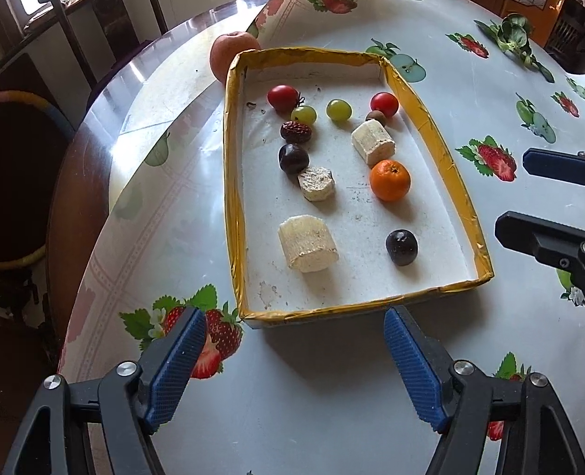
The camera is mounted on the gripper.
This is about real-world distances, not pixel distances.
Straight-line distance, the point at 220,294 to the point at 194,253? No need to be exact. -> 0.04 m
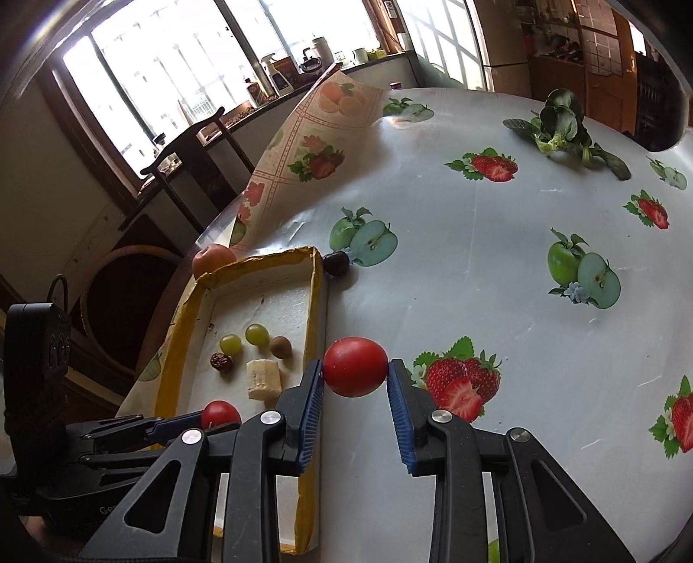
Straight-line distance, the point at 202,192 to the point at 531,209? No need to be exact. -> 1.25 m
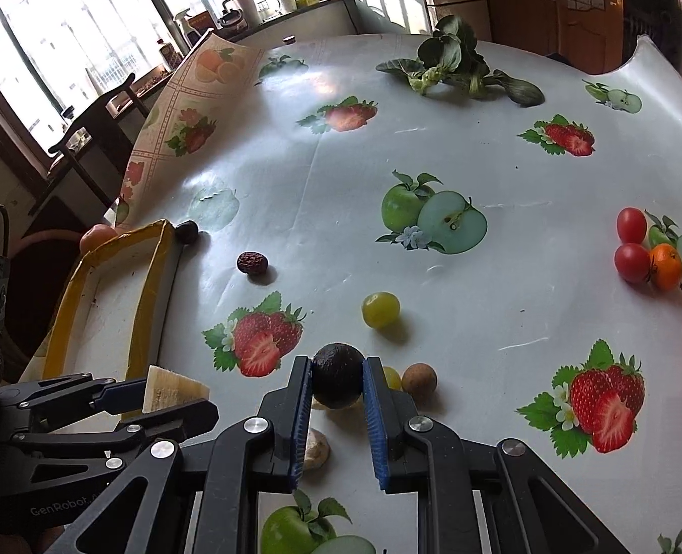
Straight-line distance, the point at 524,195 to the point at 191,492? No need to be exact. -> 0.29 m
